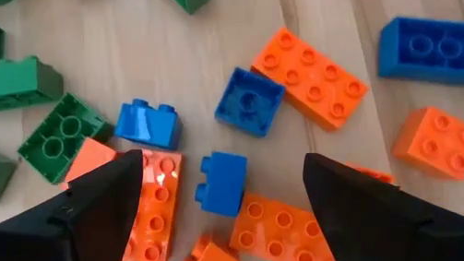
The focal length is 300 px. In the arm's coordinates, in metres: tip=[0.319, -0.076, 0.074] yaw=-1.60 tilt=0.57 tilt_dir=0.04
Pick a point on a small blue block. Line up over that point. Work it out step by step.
Small blue block: at (221, 183)
Where the gripper would land: (224, 173)
Offset right in the picture ≈ -0.002 m
Offset up in the picture ≈ -0.005 m
Picture right, in the arm's axes = (cos(yaw), sin(yaw)) = (cos(-1.60), sin(-1.60)) = (-0.029, -1.000)
Picture up, in the arm's axes = (-sin(yaw), cos(yaw)) = (1.000, -0.029)
Move = offset right × picture right + offset up × picture up = -0.002 × (-0.029, -1.000) + (-0.005) × (1.000, -0.029) = (-0.005, 0.002) m
Goal = tip + move = (0.319, -0.076) + (-0.005, 0.002) = (0.314, -0.074) m
Length of the move = √((-0.005)² + 0.002²) = 0.005 m
Lined up before the move (within 0.02 m)? 0.005 < 0.02, so yes
